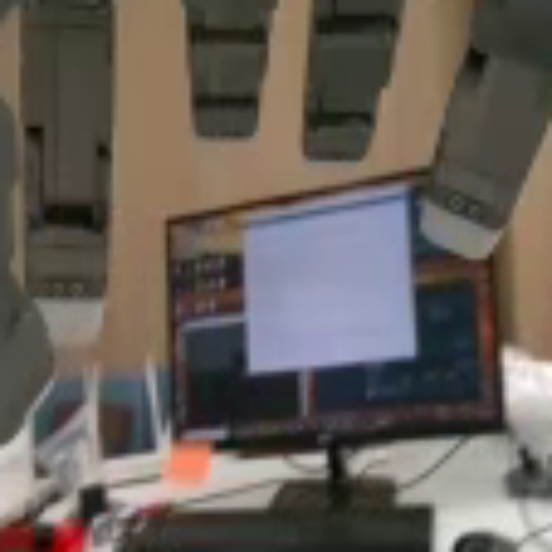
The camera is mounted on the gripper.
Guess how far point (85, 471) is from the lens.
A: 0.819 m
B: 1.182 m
B
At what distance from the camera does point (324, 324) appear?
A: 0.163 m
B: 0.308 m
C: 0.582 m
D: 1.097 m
D
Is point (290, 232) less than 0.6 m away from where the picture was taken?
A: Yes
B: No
B
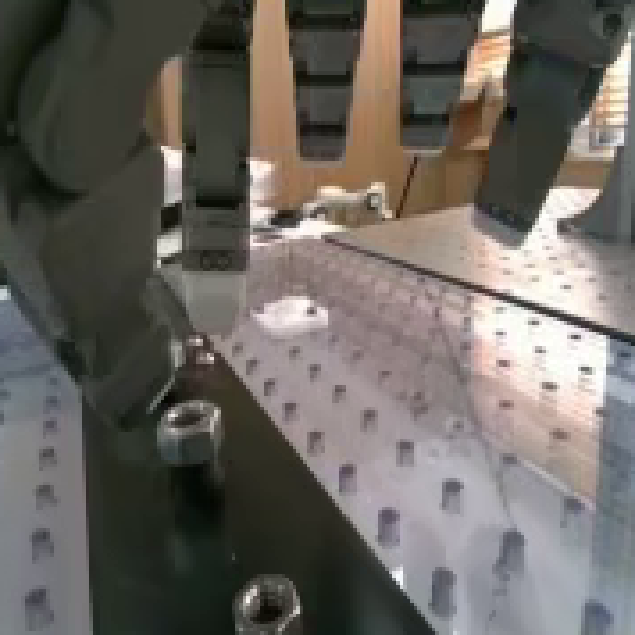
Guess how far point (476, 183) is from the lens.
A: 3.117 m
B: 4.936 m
A
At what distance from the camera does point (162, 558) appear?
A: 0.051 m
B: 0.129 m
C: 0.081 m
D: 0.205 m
B
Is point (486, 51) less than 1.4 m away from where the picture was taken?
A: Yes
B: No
B
